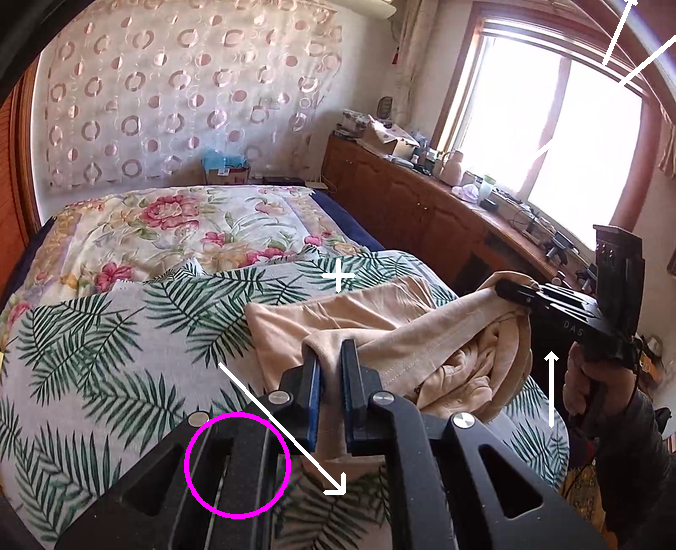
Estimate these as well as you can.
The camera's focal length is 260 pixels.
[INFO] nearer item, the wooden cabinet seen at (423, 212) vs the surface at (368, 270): the surface at (368, 270)
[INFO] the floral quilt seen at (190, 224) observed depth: 831 mm
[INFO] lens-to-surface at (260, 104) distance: 1473 mm
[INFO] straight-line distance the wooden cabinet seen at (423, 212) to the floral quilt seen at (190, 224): 1189 mm
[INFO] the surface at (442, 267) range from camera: 1353 mm
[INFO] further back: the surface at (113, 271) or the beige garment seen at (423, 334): the surface at (113, 271)
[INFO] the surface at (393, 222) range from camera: 1585 mm
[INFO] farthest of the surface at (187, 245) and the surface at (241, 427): the surface at (187, 245)
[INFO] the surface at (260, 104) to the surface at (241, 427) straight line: 1987 mm
